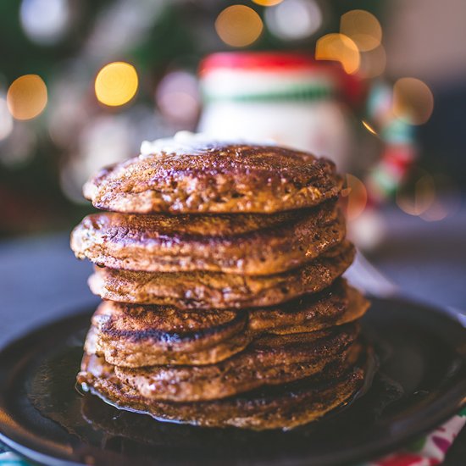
From this vantage point, how far off is the pancake located at (235, 407)? Answer: 33.8 centimeters.
From this vantage point, how far off is the stack of pancakes? Answer: 33.8 centimeters.
From this vantage point, how far off is the top pancake located at (216, 180)? Answer: 33.9 centimeters.
From this vantage point, how far off is the surface at (158, 218)? Answer: 34.9 centimeters.
From this vantage point, how far off is the white jar body? Answer: 55.4 centimeters.
From this vantage point, how far off is the surface at (208, 41)? Answer: 78.9 centimeters.
